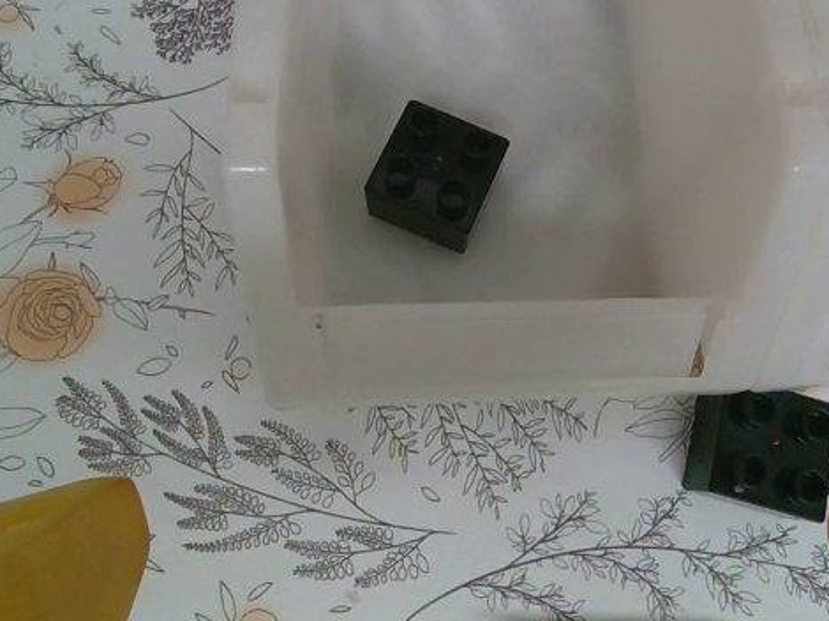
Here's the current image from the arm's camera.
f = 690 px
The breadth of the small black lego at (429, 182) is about 3.1 centimetres.
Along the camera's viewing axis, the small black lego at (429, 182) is 19.2 centimetres out.
